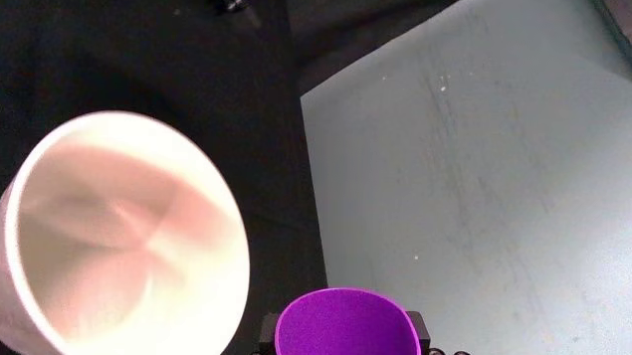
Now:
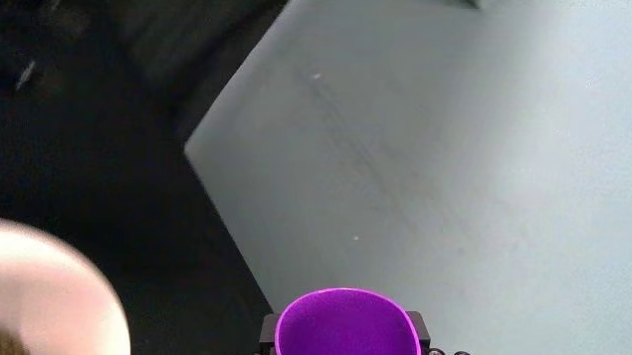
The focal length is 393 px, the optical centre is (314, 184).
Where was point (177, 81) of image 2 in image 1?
[310, 41]
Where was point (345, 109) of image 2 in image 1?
[458, 132]
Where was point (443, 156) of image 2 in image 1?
[538, 218]
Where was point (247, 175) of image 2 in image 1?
[335, 154]
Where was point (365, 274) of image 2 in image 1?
[410, 294]
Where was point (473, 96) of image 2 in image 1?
[597, 173]
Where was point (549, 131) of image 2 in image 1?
out of view
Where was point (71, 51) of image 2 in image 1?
out of view
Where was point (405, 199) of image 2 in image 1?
[481, 242]
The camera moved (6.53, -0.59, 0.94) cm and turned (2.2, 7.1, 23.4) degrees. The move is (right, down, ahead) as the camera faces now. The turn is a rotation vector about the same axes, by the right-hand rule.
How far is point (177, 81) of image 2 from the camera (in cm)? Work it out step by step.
In image 1: (310, 41)
Lens distortion: small
Without the rotation = (310, 41) rotated by (-2.2, -7.1, -23.4) degrees = (209, 78)
Shift in x = 209 − 177 = 32 px
Pixels from centre = 209 − 314 = -105 px
Depth = (focal length × move right − pixels from centre × move ahead) / shift = (393 × 6.53 − (-105) × 0.94) / 32 = (2566.29 − (-98.7)) / 32 = 2664.99 / 32 = 83.3 cm
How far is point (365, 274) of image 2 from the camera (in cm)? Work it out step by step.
In image 1: (410, 294)
Lens distortion: small
Without the rotation = (410, 294) rotated by (-2.2, -7.1, -23.4) degrees = (399, 270)
Shift in x = 399 − 365 = 34 px
Pixels from centre = 399 − 314 = 85 px
Depth = (focal length × move right − pixels from centre × move ahead) / shift = (393 × 6.53 − 85 × 0.94) / 34 = (2566.29 − 79.9) / 34 = 2486.39 / 34 = 73.1 cm
